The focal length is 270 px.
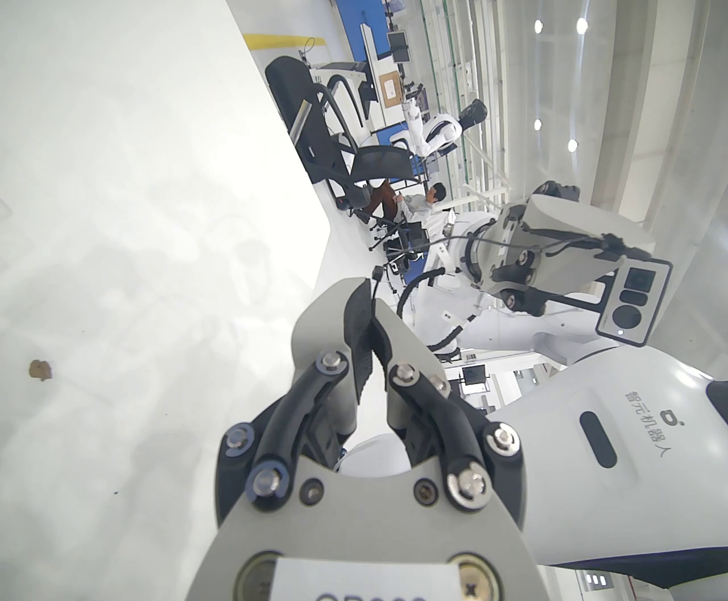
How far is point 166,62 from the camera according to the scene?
282 millimetres

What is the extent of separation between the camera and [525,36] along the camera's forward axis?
4293 millimetres

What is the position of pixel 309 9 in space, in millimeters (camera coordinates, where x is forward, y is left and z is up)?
(3144, 775, 3626)

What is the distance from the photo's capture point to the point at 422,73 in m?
5.421

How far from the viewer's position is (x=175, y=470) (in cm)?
21.5

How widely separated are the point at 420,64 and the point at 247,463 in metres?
7.173

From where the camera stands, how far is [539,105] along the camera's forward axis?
192.01 inches

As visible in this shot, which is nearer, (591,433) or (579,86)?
(591,433)

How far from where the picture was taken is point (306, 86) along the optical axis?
107.2 centimetres

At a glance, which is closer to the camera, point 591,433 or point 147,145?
point 147,145

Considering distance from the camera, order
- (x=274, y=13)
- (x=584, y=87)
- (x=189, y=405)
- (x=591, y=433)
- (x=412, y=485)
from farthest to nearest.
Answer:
(x=584, y=87) > (x=274, y=13) > (x=591, y=433) > (x=189, y=405) > (x=412, y=485)

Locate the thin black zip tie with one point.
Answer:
(376, 277)

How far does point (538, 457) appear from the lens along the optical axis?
355mm

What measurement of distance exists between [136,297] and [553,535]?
0.520 meters

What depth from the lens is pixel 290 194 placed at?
52.9 cm

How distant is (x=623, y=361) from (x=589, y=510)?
0.202m

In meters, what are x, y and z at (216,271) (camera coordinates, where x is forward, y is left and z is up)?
(0.310, 0.178, 0.033)

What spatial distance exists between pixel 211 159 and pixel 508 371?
251.33 inches
